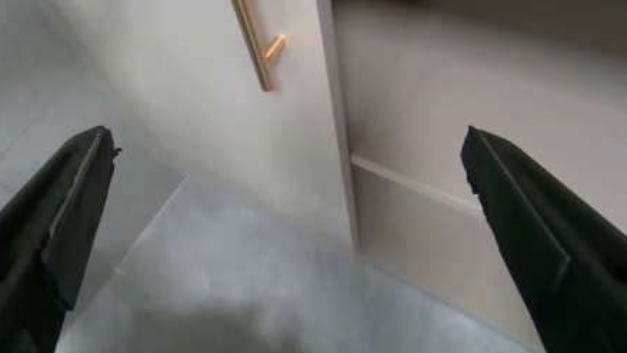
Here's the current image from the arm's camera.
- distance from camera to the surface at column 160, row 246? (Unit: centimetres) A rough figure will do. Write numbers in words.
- Ninety-seven centimetres
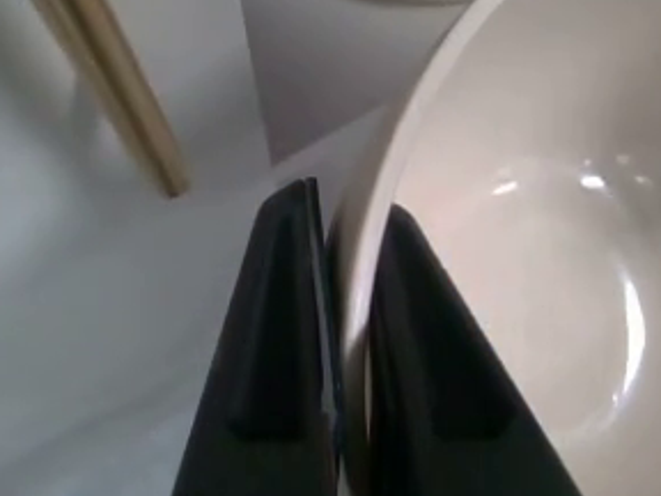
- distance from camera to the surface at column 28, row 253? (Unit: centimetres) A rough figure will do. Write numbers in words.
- Twenty-five centimetres
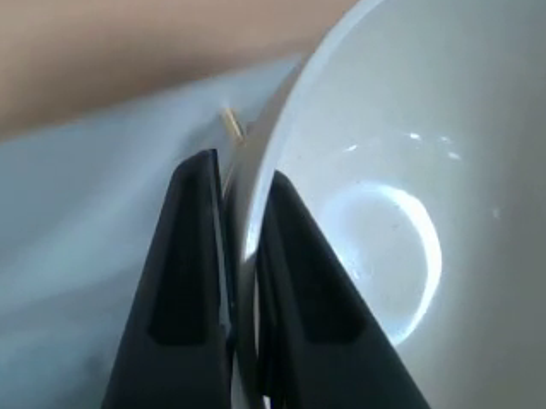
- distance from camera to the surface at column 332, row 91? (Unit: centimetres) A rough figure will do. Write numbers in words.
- Fifteen centimetres
